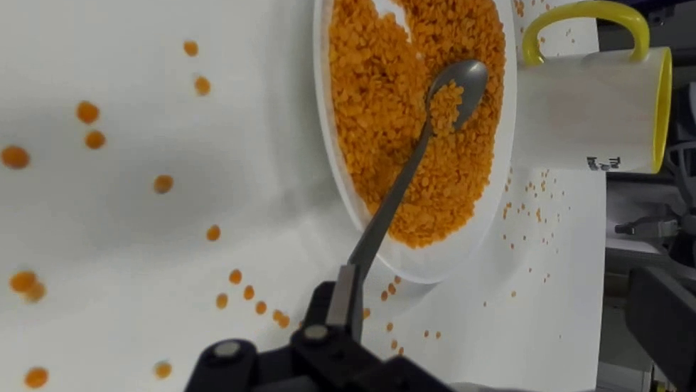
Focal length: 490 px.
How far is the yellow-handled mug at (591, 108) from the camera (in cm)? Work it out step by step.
Physical size ≈ 10.3 cm
Endpoints: (588, 169), (599, 0)
Size in pixels = √((599 − 588)² + (169 − 0)²) = 169 px
Depth = focal length × physical size ÷ size in pixels = 490 × 10.3 ÷ 169 = 29.9 cm
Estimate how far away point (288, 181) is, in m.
0.17
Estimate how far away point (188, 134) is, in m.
0.13
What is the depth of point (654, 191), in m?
1.64
